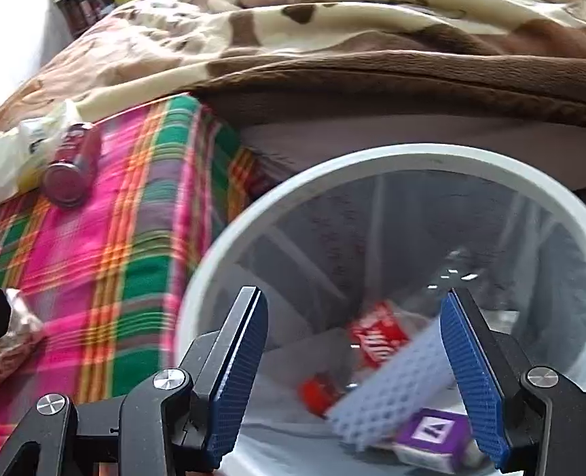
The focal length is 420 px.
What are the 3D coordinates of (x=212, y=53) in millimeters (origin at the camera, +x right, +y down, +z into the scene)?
(-158, -336, 717)

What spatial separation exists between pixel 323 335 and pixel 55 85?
2.973 ft

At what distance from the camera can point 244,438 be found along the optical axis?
19.1cm

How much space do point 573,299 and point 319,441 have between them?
176 mm

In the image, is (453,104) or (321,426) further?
(453,104)

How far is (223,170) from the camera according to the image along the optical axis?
45.7cm

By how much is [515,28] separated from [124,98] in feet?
2.113

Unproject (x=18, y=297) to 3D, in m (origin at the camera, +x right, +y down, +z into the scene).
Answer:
(-0.204, 0.048, 0.260)

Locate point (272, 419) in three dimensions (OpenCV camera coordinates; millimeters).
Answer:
(-14, 108, 233)

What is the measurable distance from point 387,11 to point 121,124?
41.6 centimetres

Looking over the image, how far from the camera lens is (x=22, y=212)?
401mm

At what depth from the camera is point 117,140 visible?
1.438 ft

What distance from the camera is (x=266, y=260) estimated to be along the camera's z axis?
290 millimetres

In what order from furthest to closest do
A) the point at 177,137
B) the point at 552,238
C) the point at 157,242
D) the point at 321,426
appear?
the point at 177,137 → the point at 157,242 → the point at 321,426 → the point at 552,238

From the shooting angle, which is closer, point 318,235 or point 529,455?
point 529,455

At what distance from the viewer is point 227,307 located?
0.848ft

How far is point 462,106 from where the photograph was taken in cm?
46.3

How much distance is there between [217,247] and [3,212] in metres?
0.347

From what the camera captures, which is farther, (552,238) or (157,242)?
(157,242)

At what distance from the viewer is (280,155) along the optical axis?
531 mm

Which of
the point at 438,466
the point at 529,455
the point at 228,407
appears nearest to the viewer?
the point at 529,455

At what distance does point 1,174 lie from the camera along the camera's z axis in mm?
400

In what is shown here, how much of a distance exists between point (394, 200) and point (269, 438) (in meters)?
0.183
